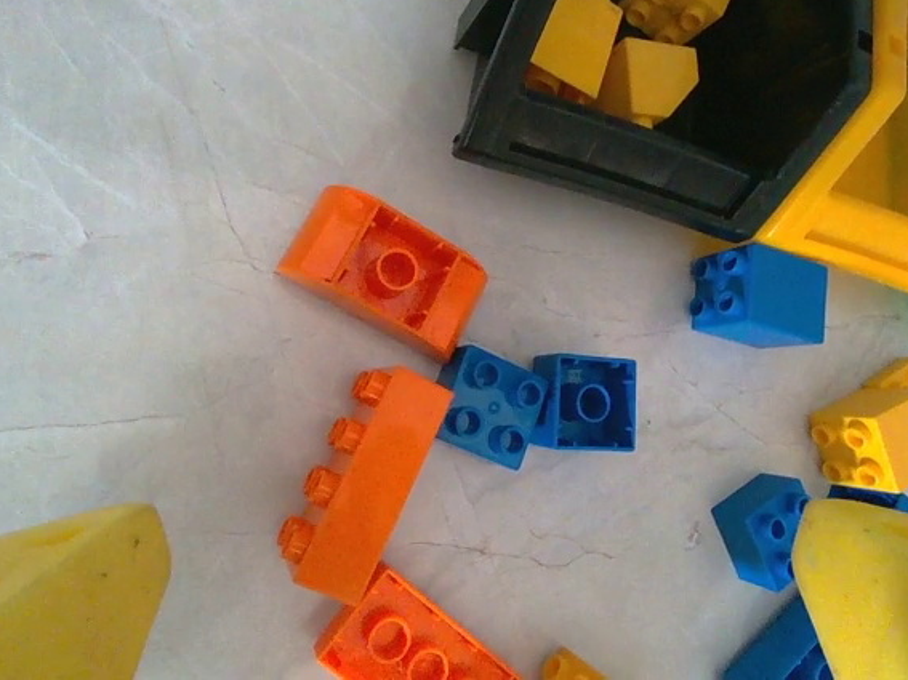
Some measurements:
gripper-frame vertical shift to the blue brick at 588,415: down 5.8 cm
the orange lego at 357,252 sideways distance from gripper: left 3.6 cm
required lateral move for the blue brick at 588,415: right
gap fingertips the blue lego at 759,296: 18.0 cm
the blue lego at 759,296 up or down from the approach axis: down
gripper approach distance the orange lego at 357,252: 11.1 cm
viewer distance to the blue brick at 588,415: 21.5 cm
